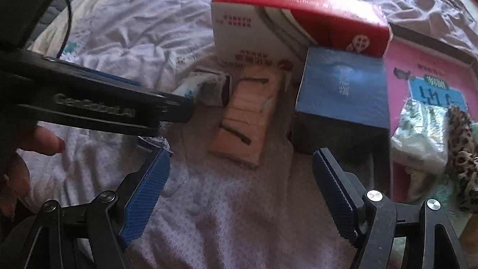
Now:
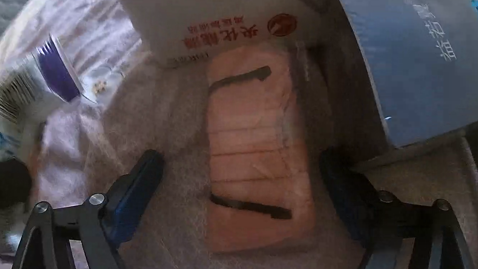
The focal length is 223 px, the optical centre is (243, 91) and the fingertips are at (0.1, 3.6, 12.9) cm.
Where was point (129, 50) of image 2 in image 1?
[202, 47]
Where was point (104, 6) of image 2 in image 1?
[192, 12]
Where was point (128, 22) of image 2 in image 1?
[205, 30]
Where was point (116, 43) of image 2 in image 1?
[196, 40]
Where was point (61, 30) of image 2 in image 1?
[153, 12]
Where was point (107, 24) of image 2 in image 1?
[191, 25]
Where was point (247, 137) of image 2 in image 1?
[246, 104]
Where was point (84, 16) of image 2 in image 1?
[175, 12]
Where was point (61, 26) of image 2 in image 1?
[154, 9]
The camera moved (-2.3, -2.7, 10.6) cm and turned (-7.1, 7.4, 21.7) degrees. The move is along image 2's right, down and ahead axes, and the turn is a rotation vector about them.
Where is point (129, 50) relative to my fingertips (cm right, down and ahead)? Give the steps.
Match in image 1: (202, 47)
Lens distortion: too large to triangulate
Estimated depth ≈ 14.0 cm
Right of the camera ≈ -8.0 cm
Down from the camera ≈ -2.9 cm
Offset = (right, down, depth) − fingertips = (-8.0, -2.9, 14.0) − (0.1, 3.6, 12.9) = (-8.1, -6.5, 1.1) cm
Between the fingers? no
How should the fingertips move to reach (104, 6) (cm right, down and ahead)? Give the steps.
Match in image 1: (192, 12)
Lens distortion: too large to triangulate
Estimated depth ≈ 18.2 cm
Right of the camera ≈ -14.0 cm
Down from the camera ≈ -8.6 cm
Offset = (right, down, depth) − fingertips = (-14.0, -8.6, 18.2) − (0.1, 3.6, 12.9) = (-14.1, -12.2, 5.3) cm
Between the fingers? no
